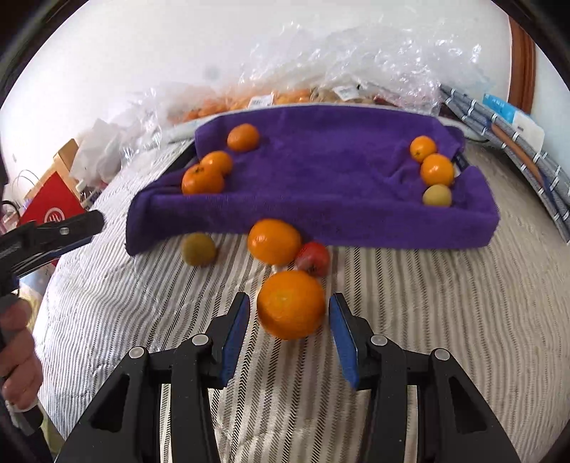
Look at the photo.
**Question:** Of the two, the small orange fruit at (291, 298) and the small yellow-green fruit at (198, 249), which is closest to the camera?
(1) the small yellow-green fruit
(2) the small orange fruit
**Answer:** 2

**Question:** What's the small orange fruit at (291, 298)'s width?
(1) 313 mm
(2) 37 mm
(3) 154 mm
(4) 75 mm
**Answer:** 2

